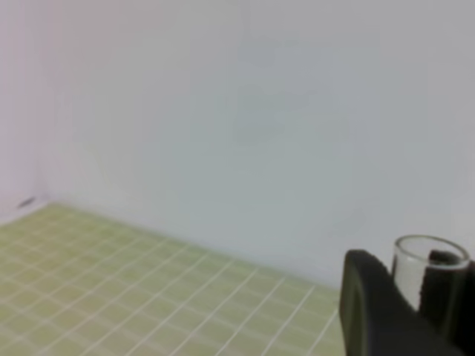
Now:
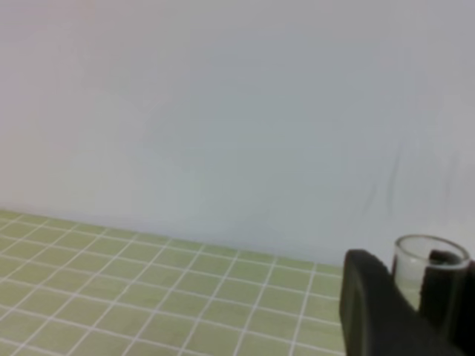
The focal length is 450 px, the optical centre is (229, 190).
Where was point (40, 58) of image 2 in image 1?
[197, 121]
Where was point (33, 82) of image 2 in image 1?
[189, 138]
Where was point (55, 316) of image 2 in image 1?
[197, 330]
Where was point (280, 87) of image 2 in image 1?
[397, 161]
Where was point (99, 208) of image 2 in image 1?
[229, 242]
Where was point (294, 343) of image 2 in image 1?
out of view
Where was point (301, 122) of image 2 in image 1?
[415, 192]
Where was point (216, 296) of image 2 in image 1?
[326, 333]
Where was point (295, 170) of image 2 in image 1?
[405, 232]
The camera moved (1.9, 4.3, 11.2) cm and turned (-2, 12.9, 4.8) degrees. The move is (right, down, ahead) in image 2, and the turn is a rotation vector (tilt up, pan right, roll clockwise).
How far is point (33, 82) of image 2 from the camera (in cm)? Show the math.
Match in image 1: (189, 138)
Lens distortion: small
Corrected for the turn = (189, 138) rotated by (2, -12.9, -4.8) degrees = (77, 127)
Parallax in y = 127 - 82 = 45 px
Pixels from centre = 127 - 190 = -63 px
Depth = (focal length * move down - pixels from centre * move ahead) / parallax = (450 * 4.3 - (-63) * 11.2) / 45 = (1935 - (-705.6)) / 45 = 2640.6 / 45 = 58.7 cm
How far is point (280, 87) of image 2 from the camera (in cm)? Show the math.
Match in image 1: (397, 161)
Lens distortion: small
Corrected for the turn = (397, 161) rotated by (2, -12.9, -4.8) degrees = (286, 138)
Parallax in y = 138 - 87 = 51 px
Pixels from centre = 138 - 190 = -52 px
Depth = (focal length * move down - pixels from centre * move ahead) / parallax = (450 * 4.3 - (-52) * 11.2) / 51 = (1935 - (-582.4)) / 51 = 2517.4 / 51 = 49.4 cm
